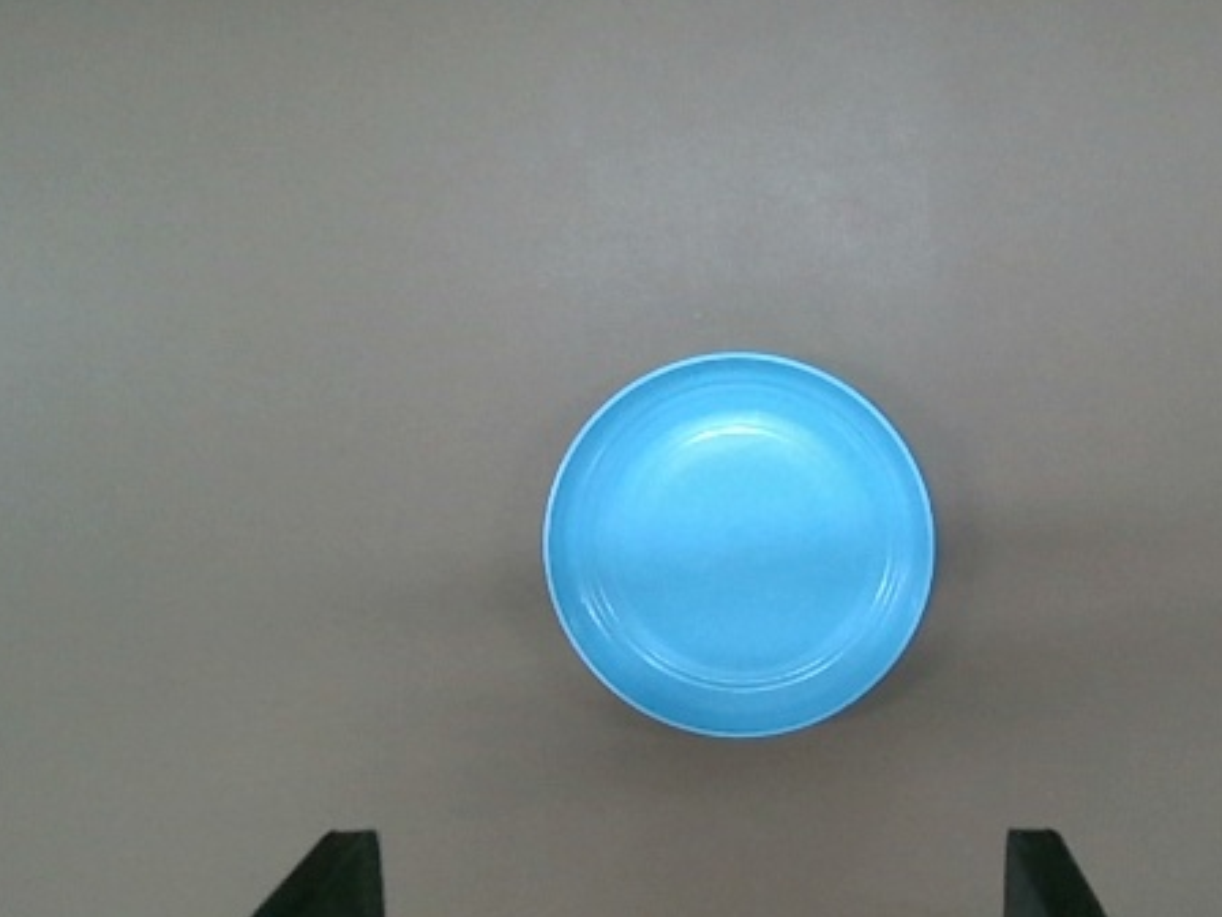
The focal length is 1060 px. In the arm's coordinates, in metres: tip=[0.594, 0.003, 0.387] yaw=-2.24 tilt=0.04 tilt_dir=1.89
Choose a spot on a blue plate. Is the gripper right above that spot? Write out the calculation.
Blue plate: at (740, 544)
Where the gripper would land: (762, 481)
Offset right in the image ~ -0.012 m
Offset up in the image ~ -0.033 m
Image right, in the arm's axes = (cos(yaw), sin(yaw)) = (cos(-2.24), sin(-2.24)) = (-0.620, -0.784)
Image up, in the arm's axes = (-sin(yaw), cos(yaw)) = (0.784, -0.620)
Move = offset right * image right + offset up * image up = -0.012 * (-0.620, -0.784) + (-0.033) * (0.784, -0.620) = (-0.018, 0.030) m
Goal = tip + move = (0.594, 0.003) + (-0.018, 0.030) = (0.576, 0.033) m
Distance to move = sqrt((-0.018)**2 + 0.030**2) = 0.035 m
Lined up (within 0.02 m)? 0.035 >= 0.02, so no
